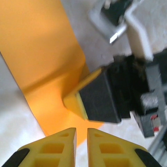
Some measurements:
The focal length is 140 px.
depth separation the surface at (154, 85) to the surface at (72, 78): 79 mm.
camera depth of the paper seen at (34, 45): 158 mm.
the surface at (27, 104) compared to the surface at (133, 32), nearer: The surface at (133, 32).
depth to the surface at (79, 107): 148 mm.
